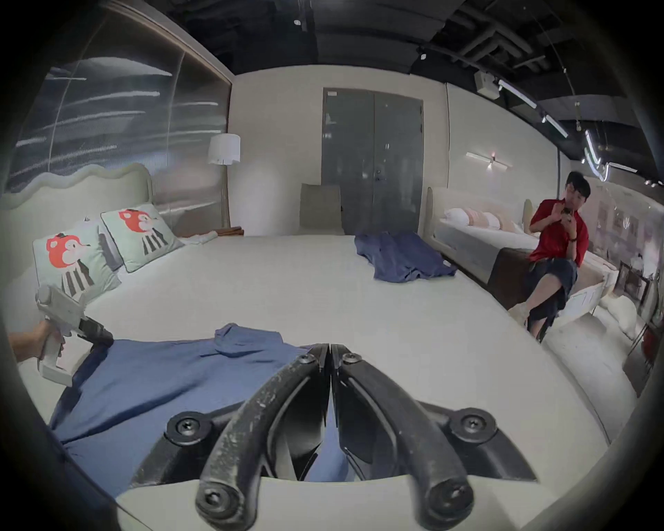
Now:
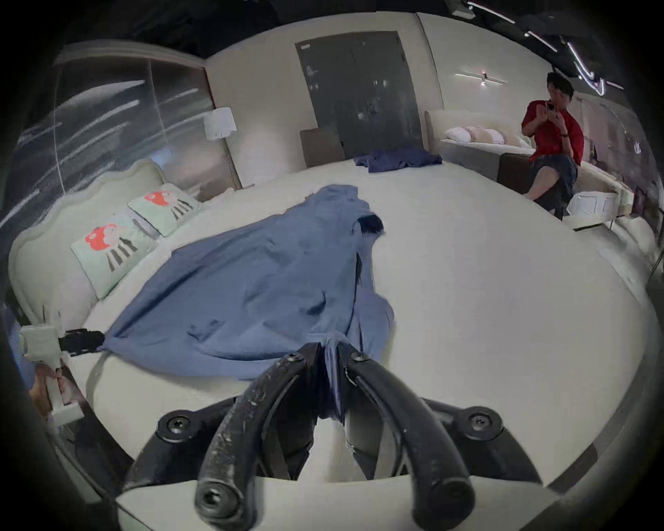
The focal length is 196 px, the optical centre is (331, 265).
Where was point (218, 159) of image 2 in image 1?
[213, 184]
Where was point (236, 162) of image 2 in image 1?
[230, 195]
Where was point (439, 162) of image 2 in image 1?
[452, 275]
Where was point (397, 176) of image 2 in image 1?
[408, 298]
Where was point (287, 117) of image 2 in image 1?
[293, 163]
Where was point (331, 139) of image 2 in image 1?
[331, 202]
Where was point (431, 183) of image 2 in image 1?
[449, 324]
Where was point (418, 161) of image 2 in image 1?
[430, 271]
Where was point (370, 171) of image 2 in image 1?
[376, 276]
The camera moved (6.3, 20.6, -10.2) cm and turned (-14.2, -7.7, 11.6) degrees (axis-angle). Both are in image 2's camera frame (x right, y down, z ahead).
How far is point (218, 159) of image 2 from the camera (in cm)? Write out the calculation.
Match in image 1: (213, 184)
Lens distortion: too large to triangulate
Estimated depth ~ 211.0 cm
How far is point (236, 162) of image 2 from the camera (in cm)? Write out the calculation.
Match in image 1: (230, 195)
Lens distortion: too large to triangulate
Estimated depth ~ 240.4 cm
